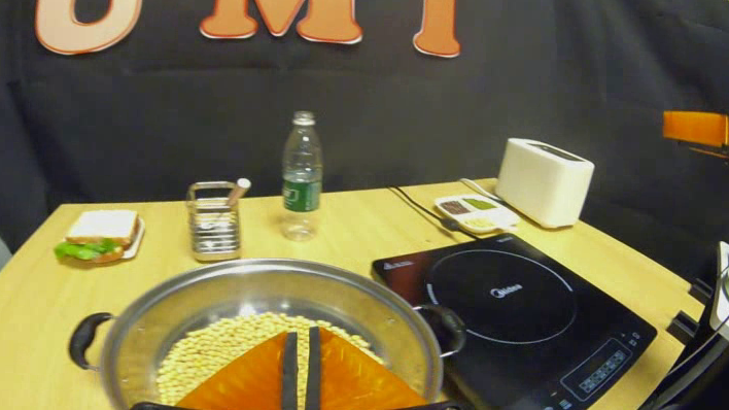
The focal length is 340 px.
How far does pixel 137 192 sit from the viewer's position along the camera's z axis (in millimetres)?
630

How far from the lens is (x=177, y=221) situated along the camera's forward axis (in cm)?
53.9

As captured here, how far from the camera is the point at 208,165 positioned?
0.678 metres

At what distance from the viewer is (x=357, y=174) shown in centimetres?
86.7

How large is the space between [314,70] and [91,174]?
1.957 feet

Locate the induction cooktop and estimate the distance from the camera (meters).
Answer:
[520,322], 0.301 meters

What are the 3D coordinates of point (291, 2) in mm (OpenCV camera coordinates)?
(-133, -491, 569)

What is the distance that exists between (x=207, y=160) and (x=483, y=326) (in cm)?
65.4

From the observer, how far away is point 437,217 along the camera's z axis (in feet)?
2.057

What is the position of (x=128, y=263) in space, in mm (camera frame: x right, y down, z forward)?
(-344, 110, 393)

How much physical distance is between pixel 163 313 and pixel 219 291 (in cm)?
6.8

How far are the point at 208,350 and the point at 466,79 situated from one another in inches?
34.84

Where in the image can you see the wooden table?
[25,373]

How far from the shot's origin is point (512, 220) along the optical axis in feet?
1.982

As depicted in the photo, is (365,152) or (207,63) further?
(365,152)

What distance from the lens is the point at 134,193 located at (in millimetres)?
628

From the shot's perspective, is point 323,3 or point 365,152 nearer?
point 323,3

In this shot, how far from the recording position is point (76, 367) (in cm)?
20.1

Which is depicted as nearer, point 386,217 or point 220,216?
point 220,216
